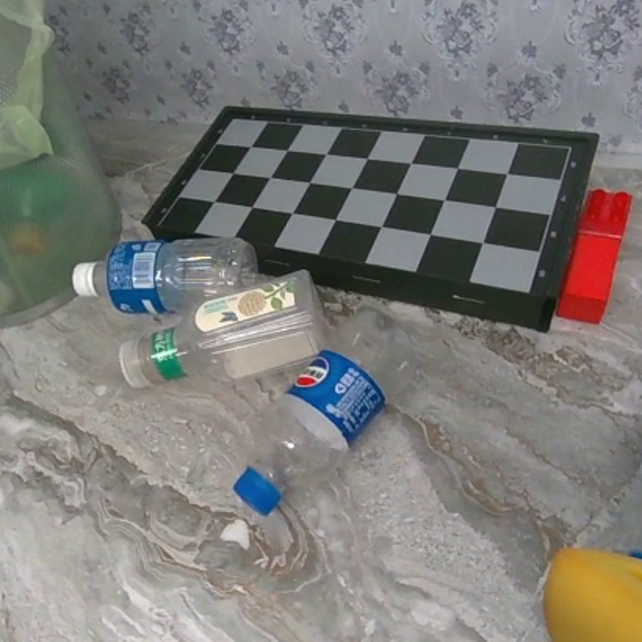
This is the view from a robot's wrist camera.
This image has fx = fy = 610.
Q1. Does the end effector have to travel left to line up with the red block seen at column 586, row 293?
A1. No.

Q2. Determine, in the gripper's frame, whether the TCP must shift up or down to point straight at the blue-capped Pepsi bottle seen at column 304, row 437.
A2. Down.

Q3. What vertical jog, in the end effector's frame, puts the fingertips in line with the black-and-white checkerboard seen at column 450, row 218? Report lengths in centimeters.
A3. Down by 3.8 cm.

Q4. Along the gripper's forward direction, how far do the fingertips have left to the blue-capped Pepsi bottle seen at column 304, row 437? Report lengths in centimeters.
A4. 26.4 cm.

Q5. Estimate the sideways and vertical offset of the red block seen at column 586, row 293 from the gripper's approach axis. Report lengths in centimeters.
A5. Right by 24.5 cm / down by 7.3 cm.

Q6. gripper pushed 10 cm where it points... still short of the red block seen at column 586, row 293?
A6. Yes.

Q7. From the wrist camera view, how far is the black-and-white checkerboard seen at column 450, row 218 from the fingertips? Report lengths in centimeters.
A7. 44.8 cm.

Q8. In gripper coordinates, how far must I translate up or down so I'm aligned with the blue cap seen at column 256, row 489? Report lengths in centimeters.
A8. Down by 17.6 cm.

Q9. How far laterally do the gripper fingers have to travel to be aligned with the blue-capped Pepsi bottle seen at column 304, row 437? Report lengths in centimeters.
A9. Right by 4.2 cm.

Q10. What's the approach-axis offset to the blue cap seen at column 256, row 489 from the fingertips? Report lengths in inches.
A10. 9.9 in.

